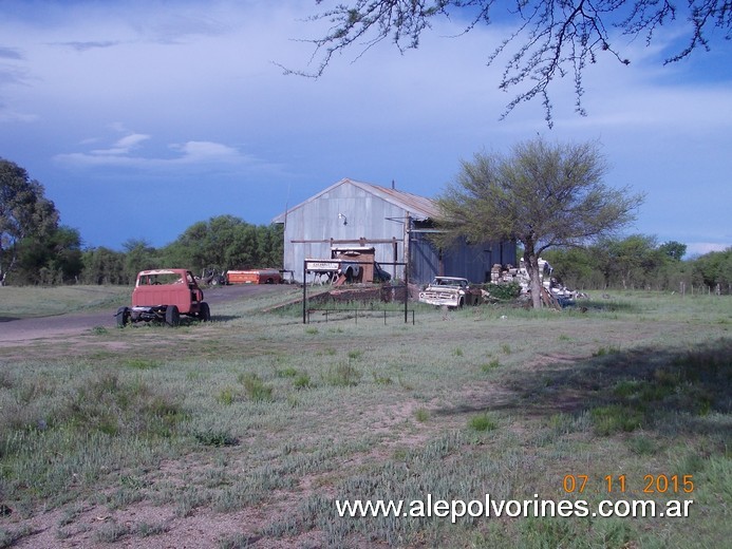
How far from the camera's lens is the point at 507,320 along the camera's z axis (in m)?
27.6

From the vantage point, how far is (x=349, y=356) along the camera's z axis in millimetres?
15117

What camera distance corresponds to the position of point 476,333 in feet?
71.0

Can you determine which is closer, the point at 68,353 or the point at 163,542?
the point at 163,542

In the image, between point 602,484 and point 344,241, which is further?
point 344,241

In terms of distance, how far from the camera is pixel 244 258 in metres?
67.6

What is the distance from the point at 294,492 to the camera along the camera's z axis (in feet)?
19.7

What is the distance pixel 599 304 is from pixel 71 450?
3506cm

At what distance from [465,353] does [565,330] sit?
7.57 metres

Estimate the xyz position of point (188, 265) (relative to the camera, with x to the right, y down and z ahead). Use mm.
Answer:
(-15843, -802, 65438)

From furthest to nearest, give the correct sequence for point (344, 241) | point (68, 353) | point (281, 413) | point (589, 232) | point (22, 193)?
point (22, 193) → point (344, 241) → point (589, 232) → point (68, 353) → point (281, 413)

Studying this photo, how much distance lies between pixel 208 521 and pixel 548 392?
6422 millimetres

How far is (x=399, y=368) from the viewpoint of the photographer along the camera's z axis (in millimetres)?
13008

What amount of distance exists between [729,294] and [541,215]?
103 ft

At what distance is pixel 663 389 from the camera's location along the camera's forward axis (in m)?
10.3

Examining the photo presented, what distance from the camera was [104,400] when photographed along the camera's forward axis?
8695 mm

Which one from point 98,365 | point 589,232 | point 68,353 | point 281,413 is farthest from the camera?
point 589,232

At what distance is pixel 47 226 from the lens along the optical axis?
5988 cm

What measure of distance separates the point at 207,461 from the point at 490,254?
42555mm

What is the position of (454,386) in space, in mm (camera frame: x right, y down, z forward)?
(1349, 1710, 11141)

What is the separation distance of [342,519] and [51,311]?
33.9 m

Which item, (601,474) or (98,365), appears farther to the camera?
(98,365)

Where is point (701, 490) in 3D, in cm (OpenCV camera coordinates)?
(258, 166, 564)
